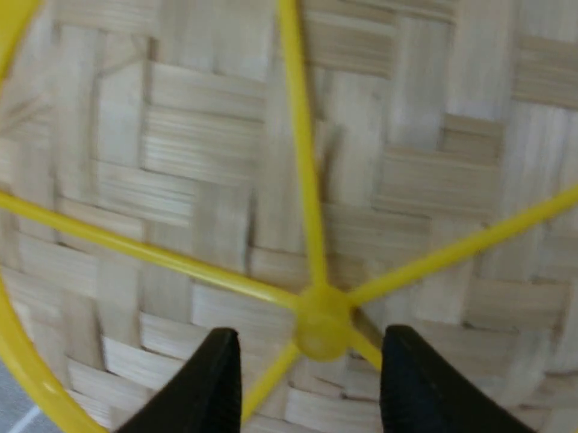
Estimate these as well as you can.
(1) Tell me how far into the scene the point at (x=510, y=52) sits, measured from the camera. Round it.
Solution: ~11 cm.
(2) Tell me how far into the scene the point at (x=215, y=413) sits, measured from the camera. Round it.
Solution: ~8 cm.
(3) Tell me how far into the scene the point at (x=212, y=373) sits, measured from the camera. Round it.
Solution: ~9 cm.
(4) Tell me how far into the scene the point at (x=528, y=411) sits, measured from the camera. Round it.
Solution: ~15 cm.
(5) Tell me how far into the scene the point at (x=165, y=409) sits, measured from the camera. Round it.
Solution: ~8 cm.
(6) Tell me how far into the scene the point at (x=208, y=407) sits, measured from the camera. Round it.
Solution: ~8 cm.
